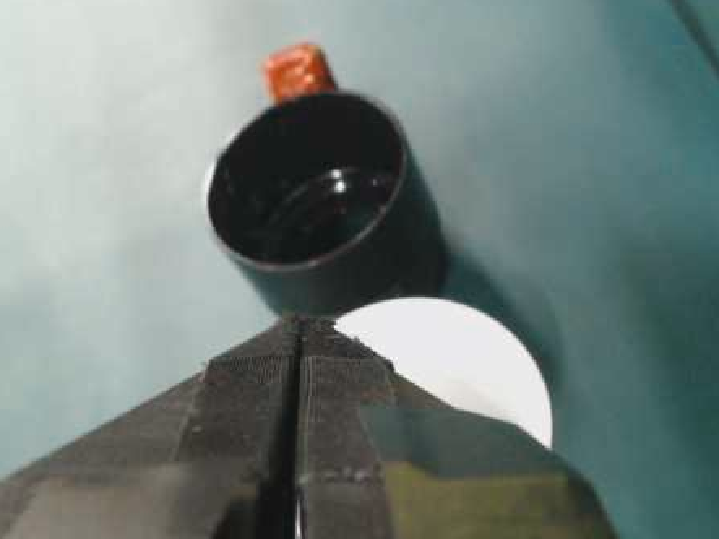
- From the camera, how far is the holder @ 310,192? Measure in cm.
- 39.3 centimeters.
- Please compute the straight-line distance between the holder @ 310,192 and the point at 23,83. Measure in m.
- 0.208 meters.
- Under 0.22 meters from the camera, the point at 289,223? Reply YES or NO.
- NO.
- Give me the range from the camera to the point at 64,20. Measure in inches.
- 21.2 inches.
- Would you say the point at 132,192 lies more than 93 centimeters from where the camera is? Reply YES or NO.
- NO.
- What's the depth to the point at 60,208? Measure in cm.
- 46.1 centimeters.
